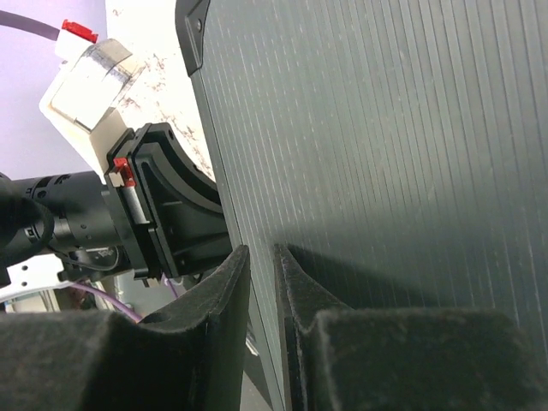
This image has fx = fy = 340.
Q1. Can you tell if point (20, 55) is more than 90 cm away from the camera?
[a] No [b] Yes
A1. [a] No

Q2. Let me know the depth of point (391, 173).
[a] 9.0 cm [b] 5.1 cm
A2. [a] 9.0 cm

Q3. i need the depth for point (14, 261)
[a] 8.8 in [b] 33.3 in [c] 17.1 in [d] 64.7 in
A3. [a] 8.8 in

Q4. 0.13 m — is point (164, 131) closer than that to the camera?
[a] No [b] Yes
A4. [a] No

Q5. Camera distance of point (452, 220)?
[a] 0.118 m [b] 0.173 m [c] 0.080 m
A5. [c] 0.080 m

